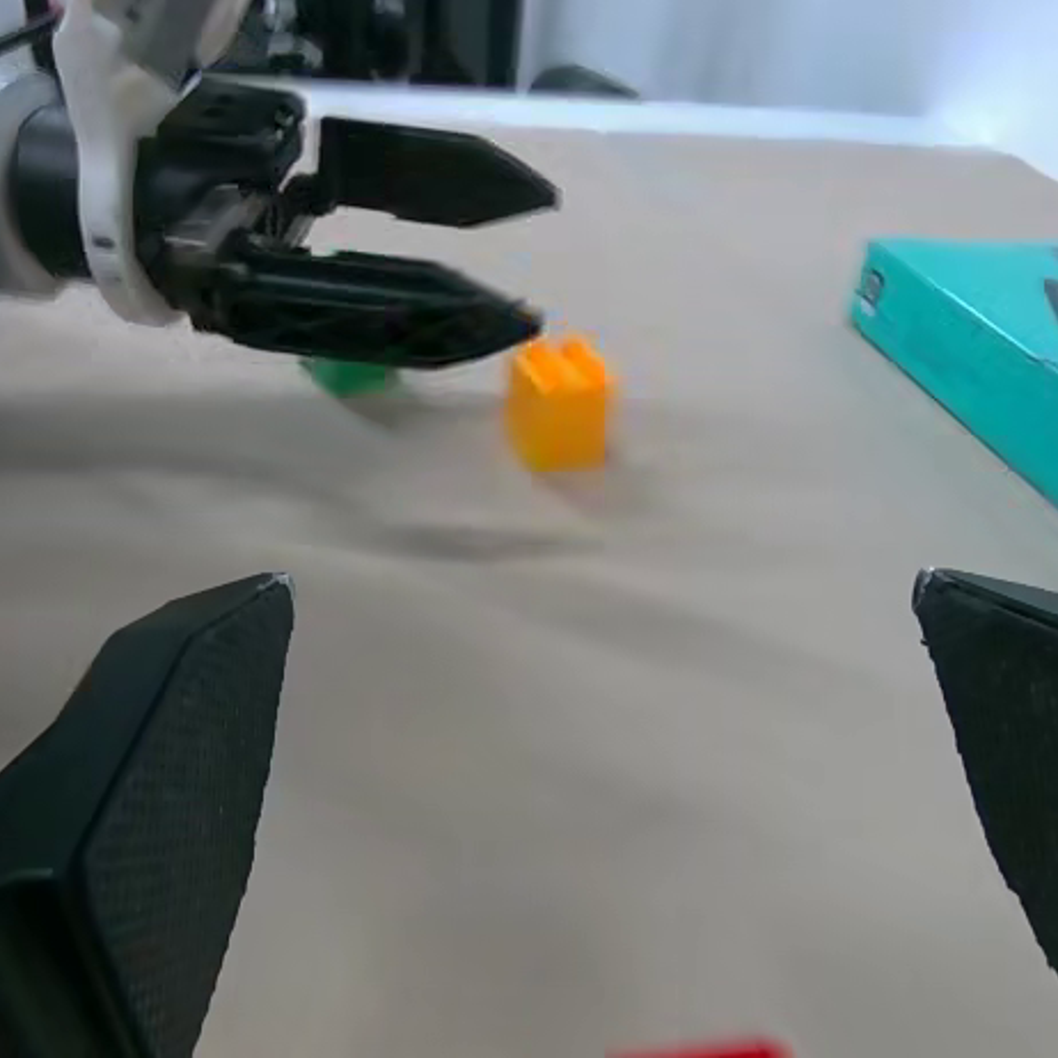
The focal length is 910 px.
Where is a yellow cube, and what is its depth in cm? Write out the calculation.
Position in the image: (559, 399)
Edges: (559, 342), (559, 470)
Apparent span = 470 − 342 = 128 px
Actual span ≈ 4.7 cm
Distance from the camera = focal length × actual span / apparent span = 910 × 4.7 / 128 = 33.4 cm
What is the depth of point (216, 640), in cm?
7.8
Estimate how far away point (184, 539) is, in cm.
28.1
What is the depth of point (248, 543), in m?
0.283
